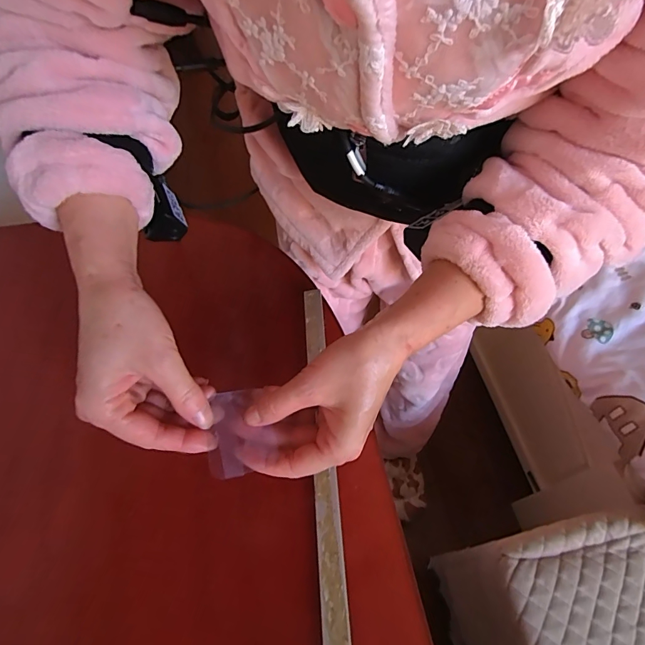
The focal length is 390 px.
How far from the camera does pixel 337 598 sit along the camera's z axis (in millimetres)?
251

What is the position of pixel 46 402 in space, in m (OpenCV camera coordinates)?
(-0.244, 0.071, 0.342)

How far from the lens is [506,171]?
251 millimetres

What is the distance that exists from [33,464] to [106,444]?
0.181 feet

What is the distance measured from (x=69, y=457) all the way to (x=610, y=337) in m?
0.74

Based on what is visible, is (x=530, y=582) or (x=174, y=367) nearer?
(x=174, y=367)

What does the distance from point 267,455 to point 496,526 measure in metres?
0.95

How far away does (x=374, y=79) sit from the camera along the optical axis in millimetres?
159

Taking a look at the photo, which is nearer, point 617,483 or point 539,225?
point 539,225

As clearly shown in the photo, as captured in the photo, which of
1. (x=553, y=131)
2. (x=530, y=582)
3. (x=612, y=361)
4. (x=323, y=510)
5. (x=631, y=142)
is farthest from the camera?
(x=612, y=361)

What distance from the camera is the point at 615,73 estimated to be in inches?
7.57

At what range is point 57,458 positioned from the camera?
0.31m

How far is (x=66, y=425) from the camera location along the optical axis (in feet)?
1.08

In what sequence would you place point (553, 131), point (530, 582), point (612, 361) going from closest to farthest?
point (553, 131), point (530, 582), point (612, 361)

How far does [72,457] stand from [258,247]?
43.3cm

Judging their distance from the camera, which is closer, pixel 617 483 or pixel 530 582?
pixel 530 582

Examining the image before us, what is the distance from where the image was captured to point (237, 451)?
0.25 meters

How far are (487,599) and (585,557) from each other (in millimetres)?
142

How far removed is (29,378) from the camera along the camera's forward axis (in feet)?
1.16

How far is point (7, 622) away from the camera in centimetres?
26.0

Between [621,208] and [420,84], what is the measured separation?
144 millimetres

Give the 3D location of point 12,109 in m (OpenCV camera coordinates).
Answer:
(-0.190, -0.130, 0.237)

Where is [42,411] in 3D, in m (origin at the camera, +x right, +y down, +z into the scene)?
(-0.245, 0.078, 0.338)
